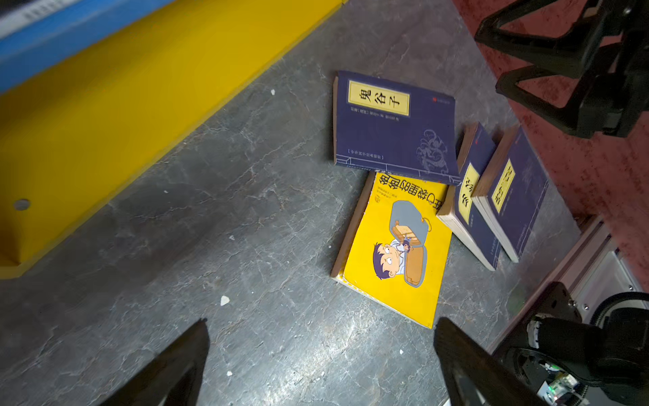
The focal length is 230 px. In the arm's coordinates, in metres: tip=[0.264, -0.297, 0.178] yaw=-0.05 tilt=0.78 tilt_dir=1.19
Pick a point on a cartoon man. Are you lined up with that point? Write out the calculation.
Cartoon man: pixel (393, 246)
Going straight down, the gripper lands at: (272, 293)
Error right in the image ~ 0.145 m
Error up in the image ~ 0.048 m
Image right, in the arm's axes = (cos(yaw), sin(yaw)) = (cos(-0.05), sin(-0.05)) = (0.999, -0.050)
Image up, in the arm's axes = (-sin(yaw), cos(yaw)) = (0.050, 0.999)
Move = error right * image right + error up * image up = 0.145 * (0.999, -0.050) + 0.048 * (0.050, 0.999) = (0.147, 0.041) m
Goal = tip + move = (0.264, -0.297) + (0.147, 0.041) = (0.411, -0.256) m
Length of the move = sqrt(0.147**2 + 0.041**2) = 0.153 m
Lined up (within 0.02 m)? 0.153 >= 0.02, so no
